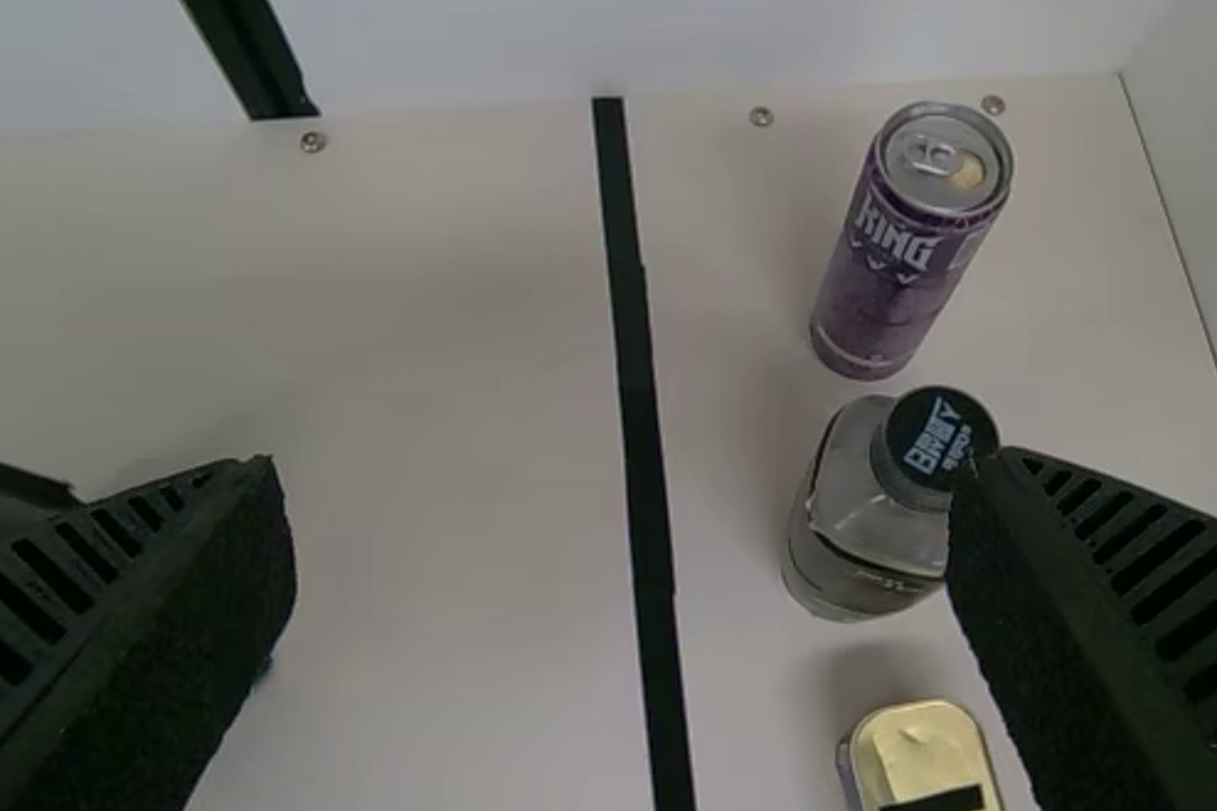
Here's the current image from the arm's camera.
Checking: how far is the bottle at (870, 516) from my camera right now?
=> around 33.9 centimetres
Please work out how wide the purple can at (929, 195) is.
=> around 5.4 centimetres
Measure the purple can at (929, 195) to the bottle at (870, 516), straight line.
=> around 12.6 centimetres
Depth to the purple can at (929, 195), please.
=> around 36.8 centimetres
